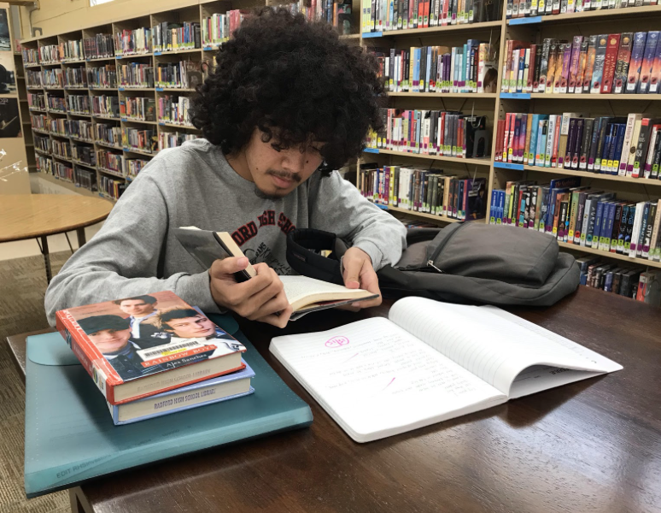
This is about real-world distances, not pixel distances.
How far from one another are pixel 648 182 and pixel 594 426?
78.0 inches

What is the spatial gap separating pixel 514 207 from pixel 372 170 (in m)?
1.04

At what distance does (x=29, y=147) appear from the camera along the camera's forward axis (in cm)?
924

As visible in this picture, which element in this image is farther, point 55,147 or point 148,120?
point 55,147

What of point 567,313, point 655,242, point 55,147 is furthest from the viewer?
point 55,147

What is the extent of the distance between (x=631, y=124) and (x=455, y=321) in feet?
6.37

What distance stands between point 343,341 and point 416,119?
2.55 meters

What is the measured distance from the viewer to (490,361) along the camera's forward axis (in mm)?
741

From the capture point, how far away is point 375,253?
1.21 m

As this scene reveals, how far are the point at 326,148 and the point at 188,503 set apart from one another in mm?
817

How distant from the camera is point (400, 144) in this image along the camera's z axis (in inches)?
129

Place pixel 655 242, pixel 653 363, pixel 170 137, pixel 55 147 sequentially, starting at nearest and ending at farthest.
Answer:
pixel 653 363 < pixel 655 242 < pixel 170 137 < pixel 55 147

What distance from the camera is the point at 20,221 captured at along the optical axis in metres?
2.57

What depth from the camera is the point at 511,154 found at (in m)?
2.74

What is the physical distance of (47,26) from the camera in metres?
8.16

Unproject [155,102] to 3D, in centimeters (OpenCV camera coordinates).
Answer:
(-170, -150, 521)

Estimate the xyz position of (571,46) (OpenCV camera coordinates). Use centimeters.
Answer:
(109, -94, 241)

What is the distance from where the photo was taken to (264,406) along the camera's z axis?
632 millimetres

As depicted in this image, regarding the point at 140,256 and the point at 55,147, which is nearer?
the point at 140,256

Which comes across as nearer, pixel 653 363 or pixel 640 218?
pixel 653 363

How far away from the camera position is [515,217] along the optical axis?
2.77m

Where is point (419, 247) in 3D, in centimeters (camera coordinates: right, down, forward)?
(23, -2, 138)

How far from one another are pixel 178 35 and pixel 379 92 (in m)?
4.01
